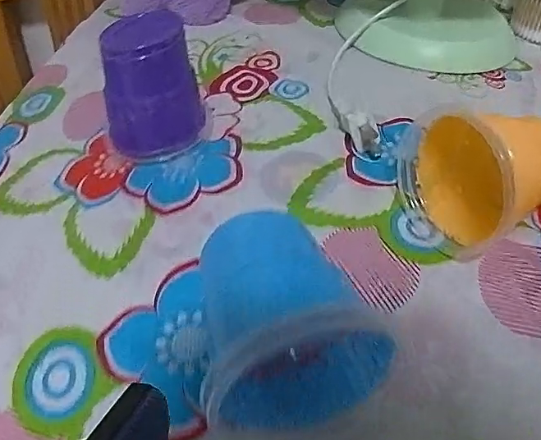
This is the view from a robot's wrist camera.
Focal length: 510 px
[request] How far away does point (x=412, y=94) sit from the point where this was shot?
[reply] Approximately 367 mm.
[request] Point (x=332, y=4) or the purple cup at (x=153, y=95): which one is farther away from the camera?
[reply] Farther: point (x=332, y=4)
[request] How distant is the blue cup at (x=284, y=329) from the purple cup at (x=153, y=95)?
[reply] roughly 193 mm
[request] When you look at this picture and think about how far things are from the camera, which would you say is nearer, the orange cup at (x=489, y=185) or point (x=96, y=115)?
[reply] Looks like the orange cup at (x=489, y=185).
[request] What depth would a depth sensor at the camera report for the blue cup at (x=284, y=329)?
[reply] That's 149 mm.
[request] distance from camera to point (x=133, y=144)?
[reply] About 310 mm from the camera.
